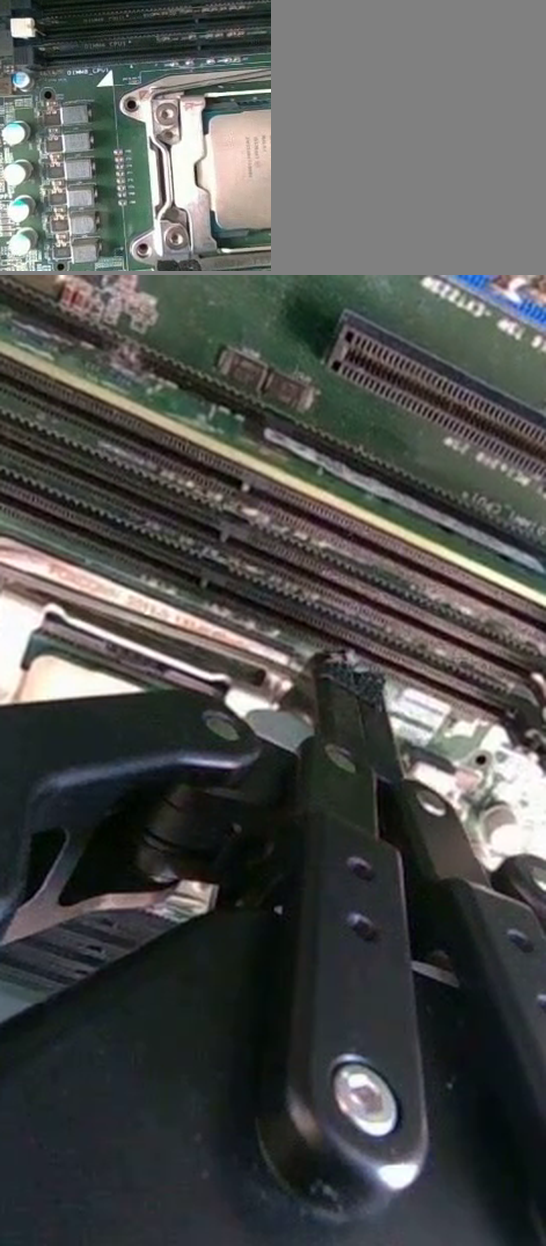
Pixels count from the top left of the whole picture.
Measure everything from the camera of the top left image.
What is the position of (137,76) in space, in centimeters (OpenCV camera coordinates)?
(0.1, -2.3, 17.7)

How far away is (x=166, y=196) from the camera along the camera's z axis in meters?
0.174

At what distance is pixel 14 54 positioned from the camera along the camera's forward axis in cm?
15.9

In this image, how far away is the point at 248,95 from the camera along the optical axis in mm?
172

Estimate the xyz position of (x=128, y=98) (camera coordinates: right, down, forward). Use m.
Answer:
(-0.002, -0.015, 0.177)

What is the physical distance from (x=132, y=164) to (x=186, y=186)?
2.2 centimetres

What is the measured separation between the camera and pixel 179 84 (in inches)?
6.82

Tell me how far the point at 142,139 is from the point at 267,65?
0.185 ft

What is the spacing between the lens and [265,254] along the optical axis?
0.577 ft

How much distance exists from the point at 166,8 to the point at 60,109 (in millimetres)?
56

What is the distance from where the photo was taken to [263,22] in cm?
17.3

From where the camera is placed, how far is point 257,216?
0.170 meters

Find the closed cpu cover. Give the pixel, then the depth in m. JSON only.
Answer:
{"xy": [175, 164], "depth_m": 0.172}

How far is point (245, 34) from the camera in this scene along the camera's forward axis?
6.82 inches
